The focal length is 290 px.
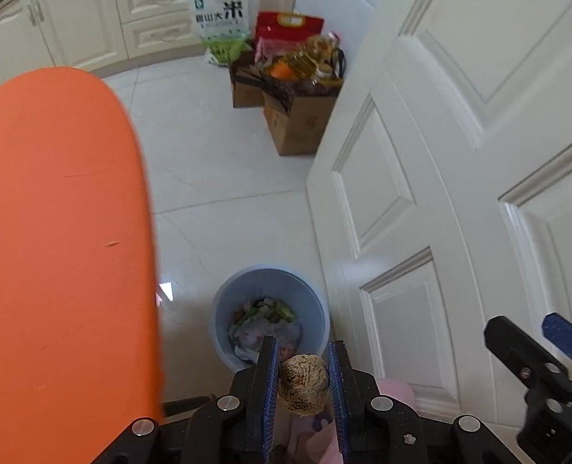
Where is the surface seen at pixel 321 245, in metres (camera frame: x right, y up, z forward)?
(0.119, -0.044, 0.978)

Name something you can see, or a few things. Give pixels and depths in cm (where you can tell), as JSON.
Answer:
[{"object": "pale blue bin", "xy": [271, 317], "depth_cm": 80.1}, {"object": "cabinets", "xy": [82, 20]}, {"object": "crumpled brown ball", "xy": [303, 383], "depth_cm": 9.9}, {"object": "white panelled door", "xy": [463, 183], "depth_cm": 33.3}, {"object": "rice bag", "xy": [220, 16]}, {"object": "orange table", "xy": [36, 252]}]

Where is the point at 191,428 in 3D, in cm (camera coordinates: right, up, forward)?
(-2.6, -4.9, 6.1)

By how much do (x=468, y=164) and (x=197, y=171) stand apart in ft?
3.08

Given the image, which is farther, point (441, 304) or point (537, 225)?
point (441, 304)

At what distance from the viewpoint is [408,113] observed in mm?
432

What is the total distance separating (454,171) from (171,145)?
104.8cm

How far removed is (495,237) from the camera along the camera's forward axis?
0.936 feet

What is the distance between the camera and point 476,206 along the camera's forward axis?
31.3 cm

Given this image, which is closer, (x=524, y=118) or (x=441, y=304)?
(x=524, y=118)

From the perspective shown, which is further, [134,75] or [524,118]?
[134,75]

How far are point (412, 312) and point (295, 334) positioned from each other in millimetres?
381

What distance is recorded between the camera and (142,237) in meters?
0.18

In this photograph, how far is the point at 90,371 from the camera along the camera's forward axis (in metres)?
0.14

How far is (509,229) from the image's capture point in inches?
10.47

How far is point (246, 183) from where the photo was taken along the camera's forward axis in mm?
1062

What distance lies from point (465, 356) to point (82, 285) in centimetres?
45.1

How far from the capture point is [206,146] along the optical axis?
1.11m
